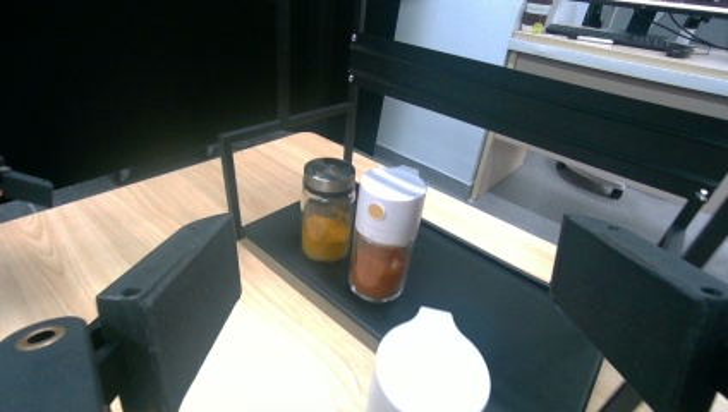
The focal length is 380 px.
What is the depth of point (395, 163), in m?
2.161
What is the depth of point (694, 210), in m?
0.294
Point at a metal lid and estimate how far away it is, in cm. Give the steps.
Position in the image: (330, 175)
Edge pixels: (304, 175), (354, 175)
Span in pixels = 354 − 304 = 50 px
Physical span ≈ 5.1 cm
Distance = focal length × physical span / span in pixels = 380 × 5.1 / 50 = 38.8 cm
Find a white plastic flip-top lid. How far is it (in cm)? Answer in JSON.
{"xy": [392, 187], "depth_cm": 31.6}
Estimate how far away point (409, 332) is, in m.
0.205
